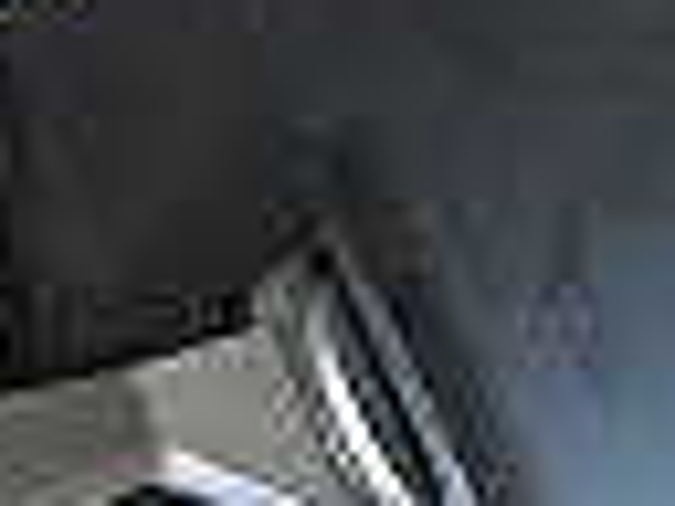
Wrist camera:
Query: If I'm looking through this camera, how far away is the surface at (205, 237)?
Result: It's 48.2 centimetres away.
Query: If I'm looking through this camera, how far away is the surface at (469, 479)?
Result: It's 39.1 centimetres away.
Query: If I'm looking through this camera, how far away is the surface at (279, 152)?
Result: It's 47.8 centimetres away.
Query: If I'm looking through this camera, how far away is the surface at (68, 363)?
Result: It's 49.3 centimetres away.
Query: If I'm looking through this camera, how far away is the surface at (195, 374)?
Result: It's 28.8 centimetres away.
Query: If I'm looking through this camera, how far away is the surface at (174, 332)?
Result: It's 47.7 centimetres away.
Query: What's the distance from my viewpoint to the surface at (100, 152)?
Result: Depth: 51.9 centimetres.
